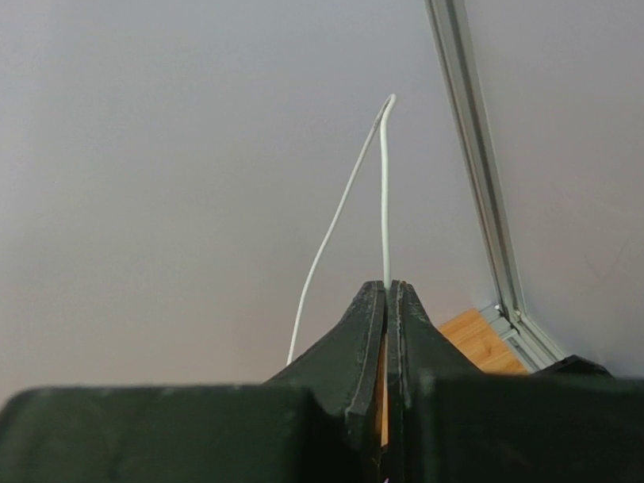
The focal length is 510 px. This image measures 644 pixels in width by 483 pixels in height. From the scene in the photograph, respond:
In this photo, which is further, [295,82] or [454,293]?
[454,293]

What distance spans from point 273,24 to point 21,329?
0.42 meters

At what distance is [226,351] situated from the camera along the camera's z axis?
2.285 ft

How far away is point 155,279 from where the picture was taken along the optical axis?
611mm

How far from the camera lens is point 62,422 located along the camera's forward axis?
0.04m

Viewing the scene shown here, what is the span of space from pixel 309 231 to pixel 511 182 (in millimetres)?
256

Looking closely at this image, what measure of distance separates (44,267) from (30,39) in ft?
0.75

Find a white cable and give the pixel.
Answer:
(384, 191)

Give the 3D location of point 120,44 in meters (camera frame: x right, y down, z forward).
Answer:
(-0.178, -0.176, 0.478)

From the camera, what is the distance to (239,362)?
713mm

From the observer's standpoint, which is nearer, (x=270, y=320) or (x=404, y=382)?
(x=404, y=382)

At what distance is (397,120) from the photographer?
587 mm

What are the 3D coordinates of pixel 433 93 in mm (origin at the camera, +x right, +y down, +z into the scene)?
(130, -171, 579)

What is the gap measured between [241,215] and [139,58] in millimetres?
192

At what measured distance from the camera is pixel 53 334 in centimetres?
61.2

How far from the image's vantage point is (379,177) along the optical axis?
2.024 ft

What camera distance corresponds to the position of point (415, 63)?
55.5 centimetres
